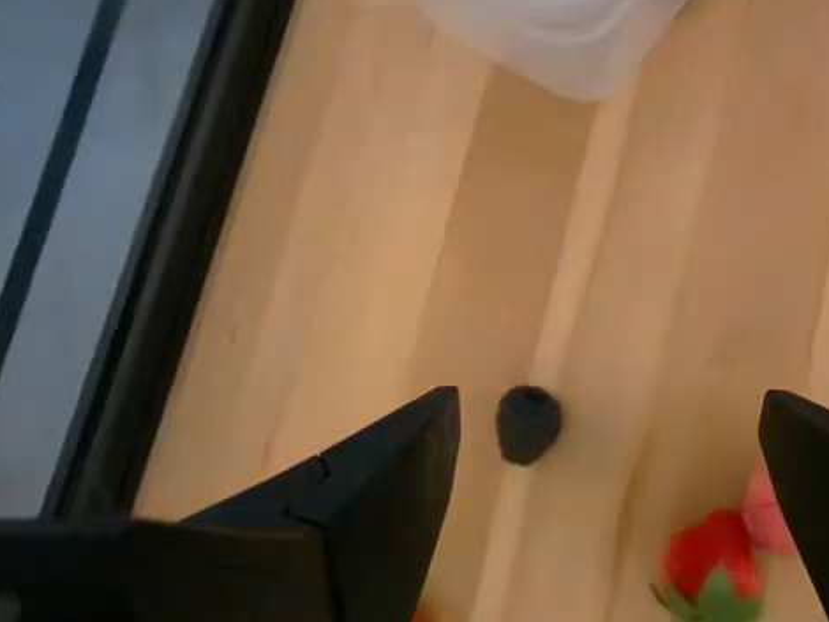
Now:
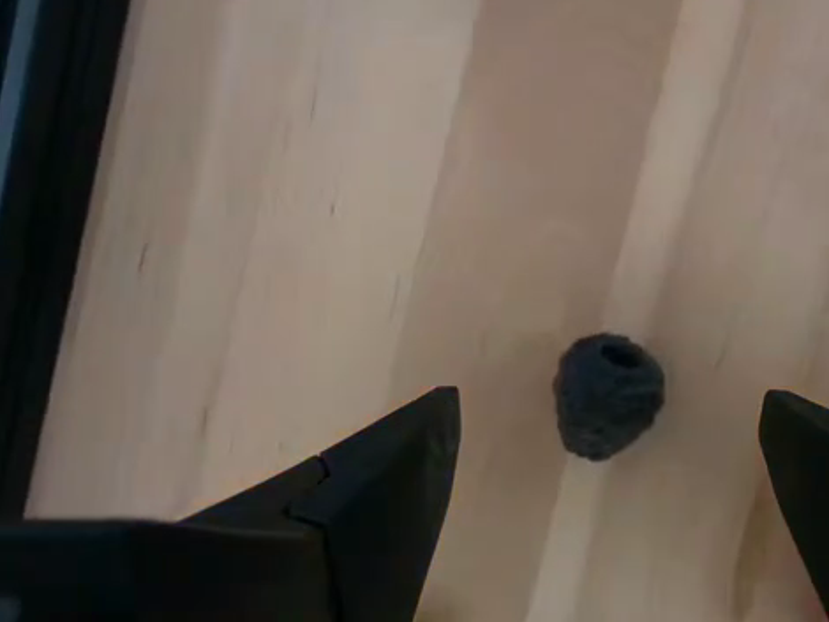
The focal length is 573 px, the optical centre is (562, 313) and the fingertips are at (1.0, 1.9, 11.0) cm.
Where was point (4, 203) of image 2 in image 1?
[155, 303]
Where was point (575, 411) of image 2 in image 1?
[509, 434]
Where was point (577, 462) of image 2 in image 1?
[511, 468]
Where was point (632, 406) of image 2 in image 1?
[545, 430]
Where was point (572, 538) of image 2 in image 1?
[510, 521]
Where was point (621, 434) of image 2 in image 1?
[538, 448]
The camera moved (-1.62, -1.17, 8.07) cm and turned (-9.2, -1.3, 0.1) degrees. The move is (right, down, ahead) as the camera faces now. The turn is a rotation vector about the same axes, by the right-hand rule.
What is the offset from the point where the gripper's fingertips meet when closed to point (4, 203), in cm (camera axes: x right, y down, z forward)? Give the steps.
Match in image 1: (155, 303)
Lens distortion: small
Corrected for the turn = (155, 303) rotated by (9.2, 1.3, -0.1) degrees = (168, 212)
Disparity in x = 168 − 4 = 164 px
Pixels from centre = 168 − 562 = -394 px
Depth = (focal length × move right − pixels from centre × move ahead) / disparity = (573 × (-1.62) − (-394) × 8.07) / 164 = (-928.26 − (-3179.58)) / 164 = 2251.32 / 164 = 13.7 cm
Right of the camera ≈ -13.5 cm
Down from the camera ≈ -2.7 cm
From the fingertips = (right, down, depth) − fingertips = (-13.5, -2.7, 13.7) − (1.0, 1.9, 11.0) = (-14.5, -4.6, 2.7) cm
Between the fingers? no
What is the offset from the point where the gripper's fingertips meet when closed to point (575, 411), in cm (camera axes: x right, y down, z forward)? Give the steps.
Match in image 1: (509, 434)
Lens distortion: small
Corrected for the turn = (509, 434) rotated by (9.2, 1.3, -0.1) degrees = (523, 340)
Disparity in y = 340 − 411 = -71 px
Pixels from centre = 340 − 313 = 27 px
Depth = (focal length × move down − pixels from centre × move ahead) / disparity = (573 × (-1.17) − 27 × 8.07) / (-71) = (-670.41 − 217.89) / (-71) = -888.3 / (-71) = 12.5 cm
Right of the camera = (x − centre x) × depth / focal length = (575 − 562) × 12.5 / 573 = 0.3 cm
Down from the camera = (y − centre y) × depth / focal length = (411 − 313) × 12.5 / 573 = 2.1 cm
From the fingertips = (right, down, depth) − fingertips = (0.3, 2.1, 12.5) − (1.0, 1.9, 11.0) = (-0.7, 0.2, 1.5) cm
Between the fingers? maybe
